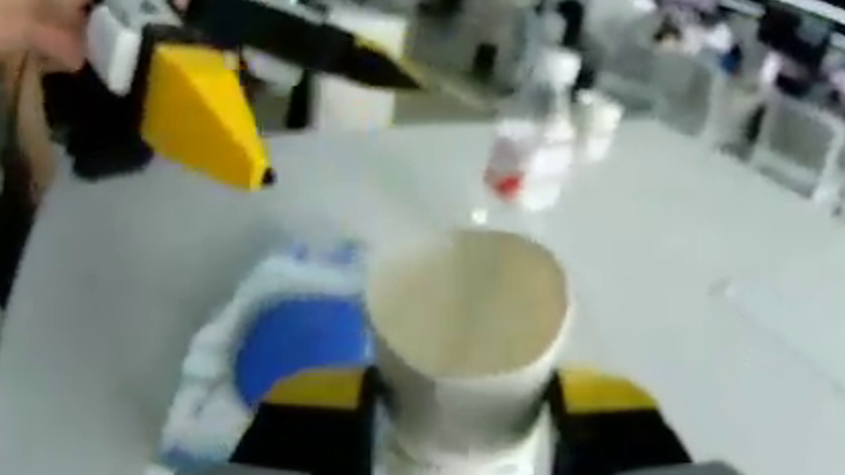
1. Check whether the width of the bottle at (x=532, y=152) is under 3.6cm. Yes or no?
No
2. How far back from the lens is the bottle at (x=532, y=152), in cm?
30.5cm
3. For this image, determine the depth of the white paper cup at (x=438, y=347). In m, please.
0.084m
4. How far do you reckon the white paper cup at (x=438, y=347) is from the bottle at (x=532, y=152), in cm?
23.4cm
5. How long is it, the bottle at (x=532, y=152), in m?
0.122m
